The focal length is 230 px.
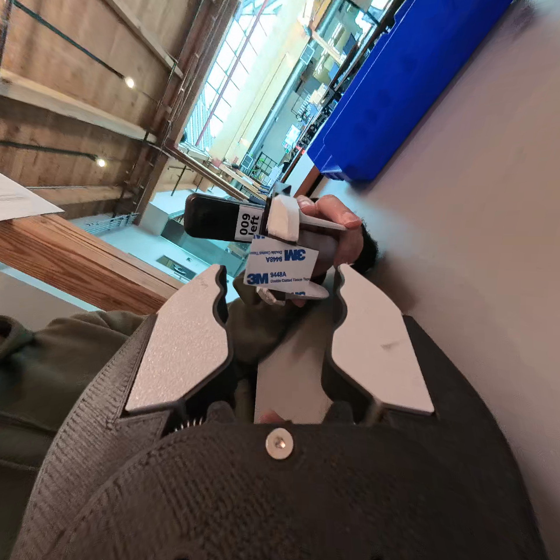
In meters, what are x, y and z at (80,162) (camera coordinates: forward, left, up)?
(3.617, 3.064, 1.812)

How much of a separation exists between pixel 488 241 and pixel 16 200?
1.293m

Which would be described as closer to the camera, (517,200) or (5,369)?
(517,200)

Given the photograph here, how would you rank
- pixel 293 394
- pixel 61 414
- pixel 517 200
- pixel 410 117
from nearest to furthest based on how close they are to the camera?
pixel 517 200, pixel 293 394, pixel 61 414, pixel 410 117

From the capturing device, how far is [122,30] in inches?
119.00

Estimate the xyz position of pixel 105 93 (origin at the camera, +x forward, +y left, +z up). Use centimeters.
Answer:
(332.2, 246.8, 263.8)

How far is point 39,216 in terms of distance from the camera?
84.2cm

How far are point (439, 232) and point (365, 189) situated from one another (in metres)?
0.225

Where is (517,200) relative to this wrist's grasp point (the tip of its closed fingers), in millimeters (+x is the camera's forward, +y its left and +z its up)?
(4, -150, 43)

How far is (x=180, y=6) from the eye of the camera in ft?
11.942

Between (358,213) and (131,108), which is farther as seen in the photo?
(131,108)

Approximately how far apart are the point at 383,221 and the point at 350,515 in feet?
0.940

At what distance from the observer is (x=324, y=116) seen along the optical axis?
15.767 ft

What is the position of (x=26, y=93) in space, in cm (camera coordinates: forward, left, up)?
(222.5, 239.6, 176.9)

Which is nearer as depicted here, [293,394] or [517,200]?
[517,200]

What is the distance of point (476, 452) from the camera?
5.2 cm

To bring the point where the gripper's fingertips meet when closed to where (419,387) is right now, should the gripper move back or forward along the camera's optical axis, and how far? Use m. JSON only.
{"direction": "back", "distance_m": 0.079}

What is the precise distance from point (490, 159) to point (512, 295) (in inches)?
5.11

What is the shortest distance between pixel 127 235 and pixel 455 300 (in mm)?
5627

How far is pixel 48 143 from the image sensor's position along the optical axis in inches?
117.85

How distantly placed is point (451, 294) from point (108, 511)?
0.183 m

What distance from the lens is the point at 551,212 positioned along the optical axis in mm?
128

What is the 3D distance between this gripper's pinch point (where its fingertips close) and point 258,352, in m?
0.265

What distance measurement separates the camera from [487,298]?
0.133m

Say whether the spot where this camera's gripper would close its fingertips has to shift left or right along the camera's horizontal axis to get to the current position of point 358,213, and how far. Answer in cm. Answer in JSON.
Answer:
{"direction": "right", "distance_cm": 12.1}

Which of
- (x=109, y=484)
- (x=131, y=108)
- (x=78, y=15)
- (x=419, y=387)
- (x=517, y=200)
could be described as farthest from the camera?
(x=131, y=108)

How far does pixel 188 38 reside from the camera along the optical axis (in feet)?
12.502
